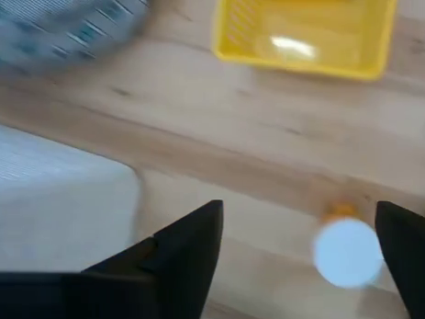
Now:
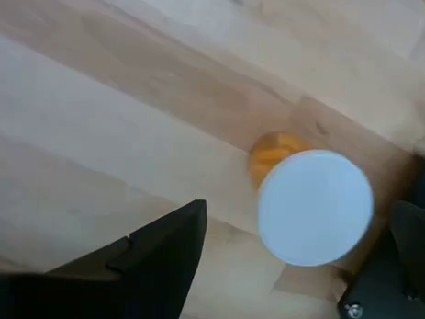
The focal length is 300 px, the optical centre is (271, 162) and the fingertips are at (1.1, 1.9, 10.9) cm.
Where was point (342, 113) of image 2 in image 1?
[380, 183]
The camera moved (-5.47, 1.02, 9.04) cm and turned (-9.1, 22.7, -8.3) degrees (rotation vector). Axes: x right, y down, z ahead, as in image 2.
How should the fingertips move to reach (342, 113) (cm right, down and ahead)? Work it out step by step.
Match in image 1: (380, 183)
Lens distortion: small
With the camera's turn undone = (380, 183) rotated by (9.1, -22.7, 8.3) degrees = (256, 141)
Shift in x = 256 - 342 = -86 px
Pixels from centre = 256 - 271 = -15 px
Depth = (focal length * move right - pixels from centre * move ahead) / shift = (300 * (-5.47) - (-15) * 9.04) / (-86) = (-1641 - (-135.6)) / (-86) = -1505.4 / (-86) = 17.5 cm
Right of the camera = (x - centre x) * depth / focal length = (342 - 271) * 17.5 / 300 = 4.1 cm
Down from the camera = (y - centre y) * depth / focal length = (113 - 162) * 17.5 / 300 = -2.9 cm
From the fingertips = (right, down, depth) - fingertips = (4.1, -2.9, 17.5) - (1.1, 1.9, 10.9) = (3.0, -4.8, 6.6) cm
Would the fingertips close on that exact spot? no
